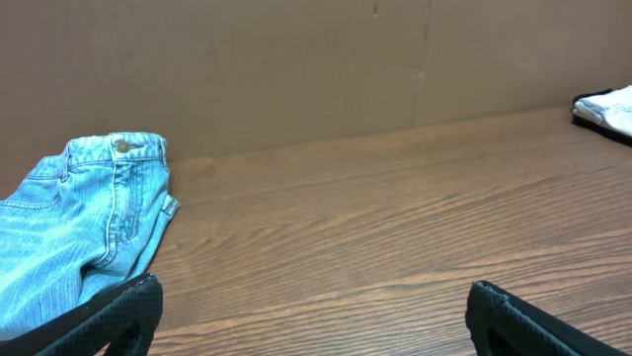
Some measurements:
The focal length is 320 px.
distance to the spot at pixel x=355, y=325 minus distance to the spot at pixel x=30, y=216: -12.1 cm.
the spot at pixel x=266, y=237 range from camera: 38.5 cm.
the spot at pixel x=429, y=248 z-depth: 35.3 cm.
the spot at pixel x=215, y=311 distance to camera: 29.8 cm.
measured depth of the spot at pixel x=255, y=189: 48.8 cm.
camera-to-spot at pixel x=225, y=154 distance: 60.4 cm.
